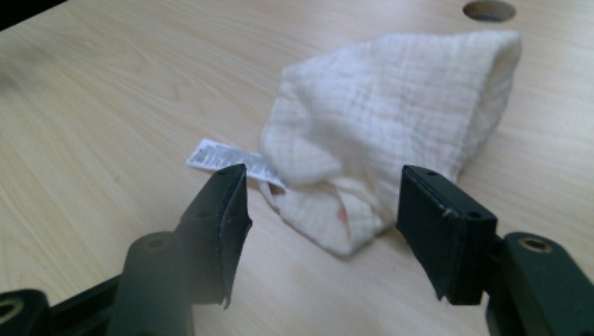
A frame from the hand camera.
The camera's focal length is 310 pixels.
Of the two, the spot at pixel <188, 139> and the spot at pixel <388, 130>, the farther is the spot at pixel <188, 139>.
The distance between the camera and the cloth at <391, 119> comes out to 18 cm.
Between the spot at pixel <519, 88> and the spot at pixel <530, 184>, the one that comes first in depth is the spot at pixel <530, 184>.
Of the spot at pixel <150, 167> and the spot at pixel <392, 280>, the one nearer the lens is the spot at pixel <392, 280>.
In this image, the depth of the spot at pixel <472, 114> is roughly 17 cm.
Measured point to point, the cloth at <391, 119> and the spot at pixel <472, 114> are 5 cm apart.
